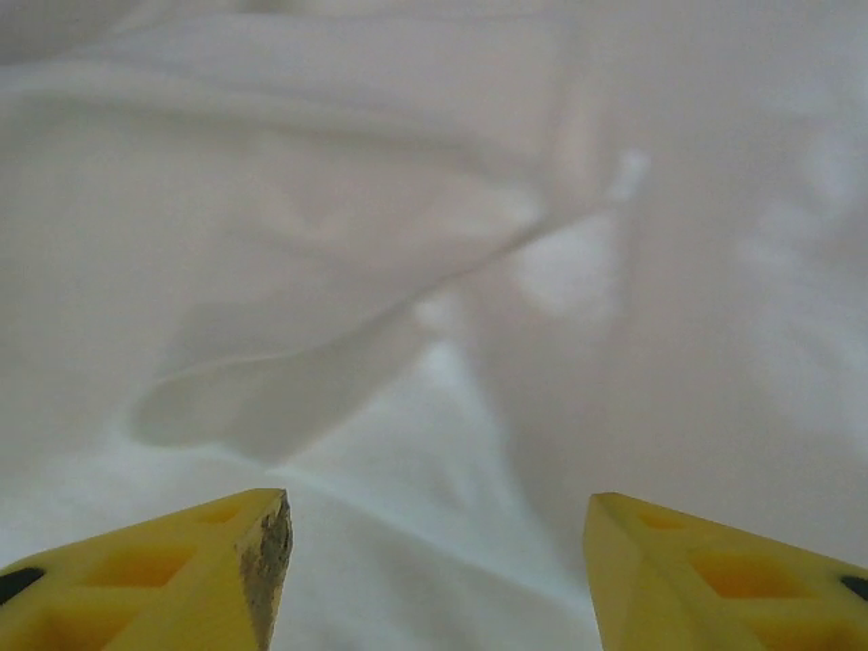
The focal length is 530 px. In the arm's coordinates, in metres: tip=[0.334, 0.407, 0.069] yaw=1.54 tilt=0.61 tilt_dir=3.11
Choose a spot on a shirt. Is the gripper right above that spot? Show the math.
Shirt: at (407, 326)
Where the gripper would land: (437, 476)
Offset right in the picture ≈ -0.008 m
Offset up in the picture ≈ 0.041 m
Picture right, in the arm's axes = (cos(yaw), sin(yaw)) = (cos(1.54), sin(1.54)) = (0.031, 1.000)
Picture up, in the arm's axes = (-sin(yaw), cos(yaw)) = (-1.000, 0.031)
Move = offset right × picture right + offset up × picture up = -0.008 × (0.031, 1.000) + 0.041 × (-1.000, 0.031) = (-0.041, -0.007) m
Target = tip + move = (0.334, 0.407) + (-0.041, -0.007) = (0.293, 0.400) m
Length of the move = √((-0.041)² + (-0.007)²) = 0.042 m
Lined up (within 0.02 m)? 0.042 ≥ 0.02, so no
